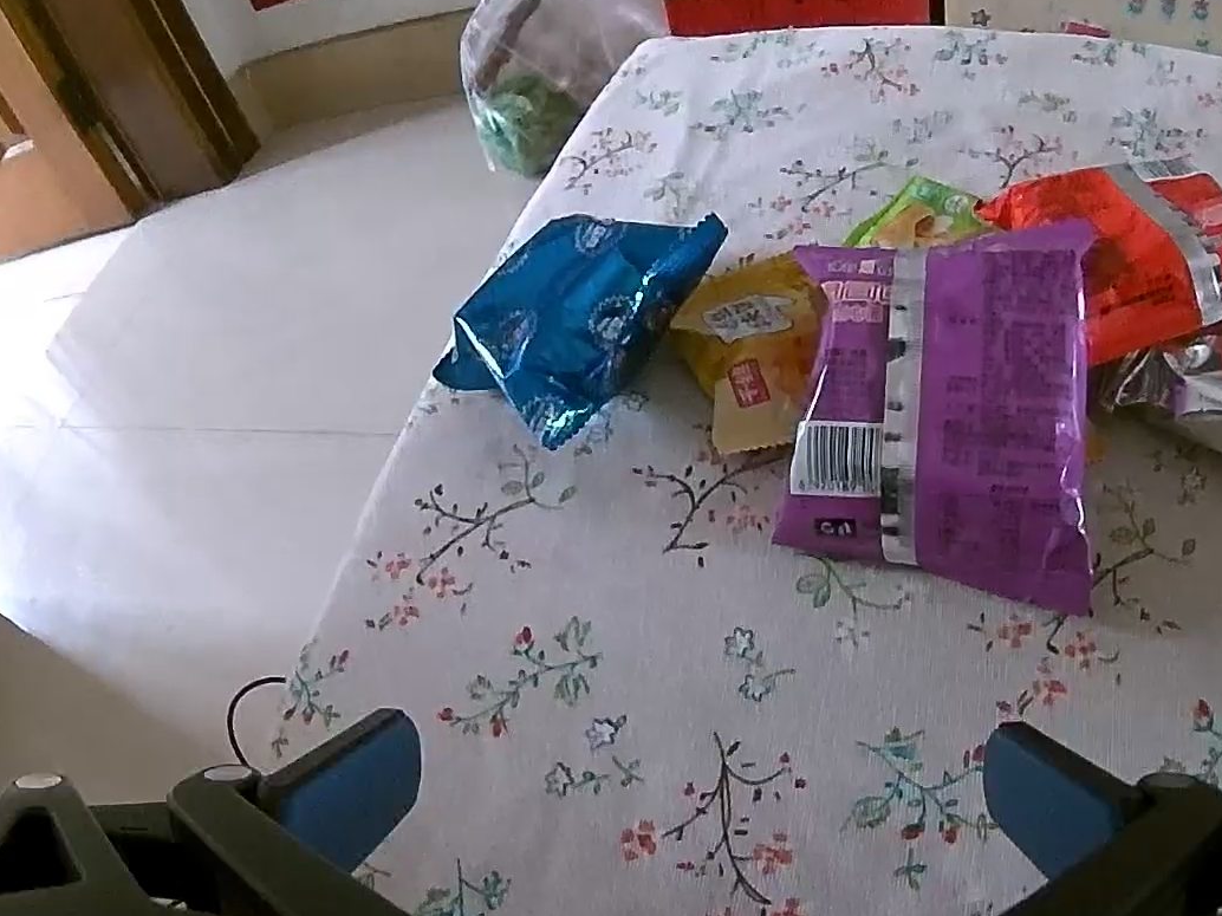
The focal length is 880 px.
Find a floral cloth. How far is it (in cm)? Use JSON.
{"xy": [704, 740], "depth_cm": 22.9}
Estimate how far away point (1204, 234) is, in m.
0.218
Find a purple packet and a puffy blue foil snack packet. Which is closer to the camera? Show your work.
Purple packet: pixel (941, 430), depth: about 22.2 cm
Puffy blue foil snack packet: pixel (572, 313), depth: about 26.8 cm
Compare the depths: 22.2 < 26.8
Answer: purple packet
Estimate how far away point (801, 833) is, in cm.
21.0
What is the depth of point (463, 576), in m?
0.273
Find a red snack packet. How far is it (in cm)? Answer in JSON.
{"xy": [1177, 260], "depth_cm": 21.8}
